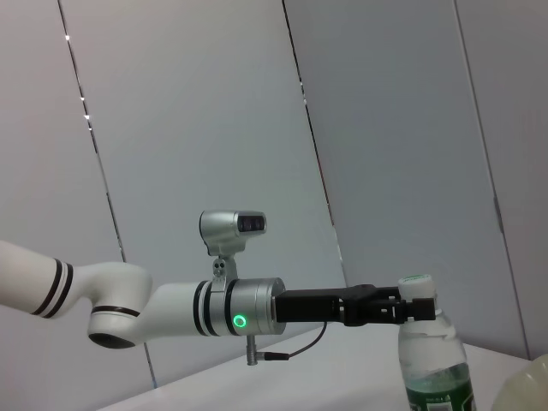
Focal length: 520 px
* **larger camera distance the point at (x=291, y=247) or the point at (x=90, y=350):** the point at (x=291, y=247)
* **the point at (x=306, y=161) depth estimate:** 1026 millimetres
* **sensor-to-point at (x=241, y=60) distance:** 983 millimetres
